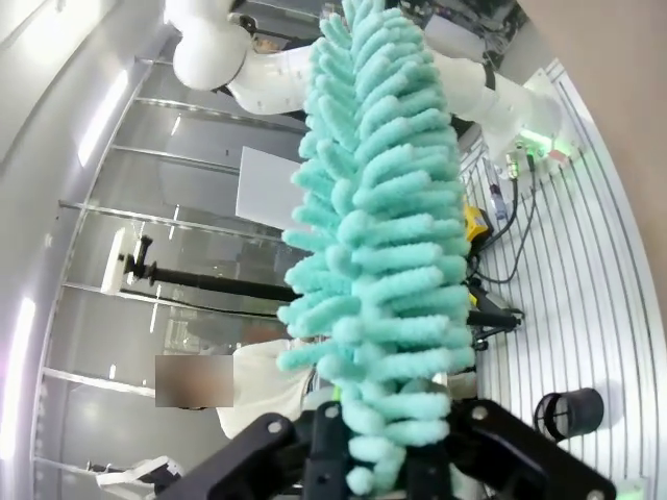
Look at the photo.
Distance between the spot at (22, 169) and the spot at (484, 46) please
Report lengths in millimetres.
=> 2765
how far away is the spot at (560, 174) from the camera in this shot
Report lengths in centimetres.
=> 62.5
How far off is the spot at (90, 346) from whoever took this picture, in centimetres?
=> 211.8
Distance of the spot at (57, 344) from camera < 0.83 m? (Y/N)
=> N
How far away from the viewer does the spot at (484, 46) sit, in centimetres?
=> 175.9
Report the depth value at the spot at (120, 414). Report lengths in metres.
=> 2.057
